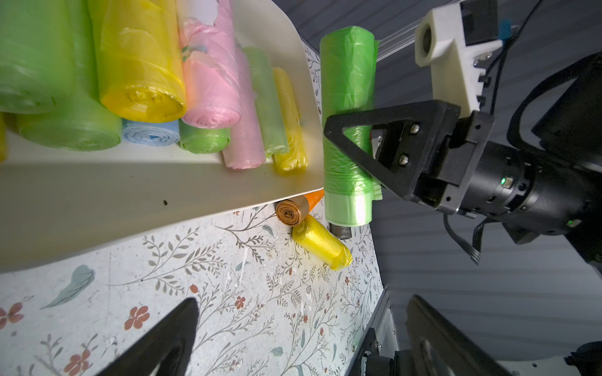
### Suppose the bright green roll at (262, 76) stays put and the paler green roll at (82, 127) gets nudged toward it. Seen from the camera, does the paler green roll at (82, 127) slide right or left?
Right.

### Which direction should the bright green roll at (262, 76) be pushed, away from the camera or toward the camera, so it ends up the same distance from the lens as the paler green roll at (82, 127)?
Toward the camera.

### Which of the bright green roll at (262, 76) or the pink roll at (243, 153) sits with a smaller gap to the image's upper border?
The bright green roll.

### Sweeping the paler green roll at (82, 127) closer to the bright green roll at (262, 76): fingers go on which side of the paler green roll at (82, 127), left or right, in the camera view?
Left.

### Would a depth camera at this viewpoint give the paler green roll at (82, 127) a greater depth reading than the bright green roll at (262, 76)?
No.

